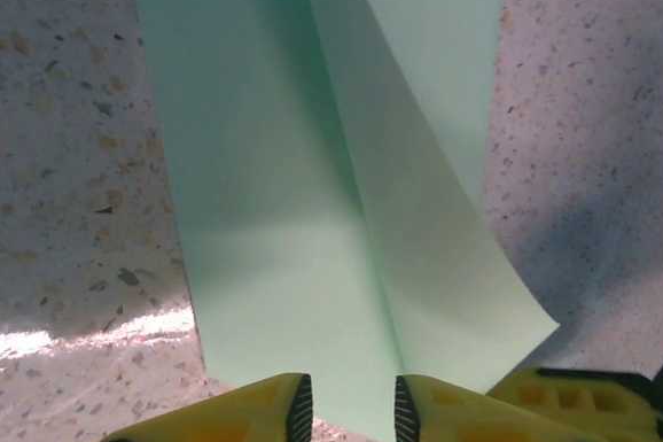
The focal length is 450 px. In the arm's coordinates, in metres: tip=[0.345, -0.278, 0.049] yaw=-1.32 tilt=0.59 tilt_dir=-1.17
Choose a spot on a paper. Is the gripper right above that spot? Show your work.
Paper: pixel (303, 277)
Spot straight below the gripper: (277, 311)
Offset right in the picture ≈ 0.008 m
Offset up in the picture ≈ 0.008 m
Picture right, in the arm's axes = (cos(yaw), sin(yaw)) = (cos(-1.32), sin(-1.32)) = (0.248, -0.969)
Picture up, in the arm's axes = (-sin(yaw), cos(yaw)) = (0.969, 0.248)
Move = offset right * picture right + offset up * picture up = 0.008 * (0.248, -0.969) + 0.008 * (0.969, 0.248) = (0.010, -0.006) m
Target = tip + move = (0.345, -0.278) + (0.010, -0.006) = (0.355, -0.284) m
Distance to move = sqrt(0.010^2 + (-0.006)^2) = 0.012 m
Lined up (within 0.02 m)? 0.012 < 0.02, so yes
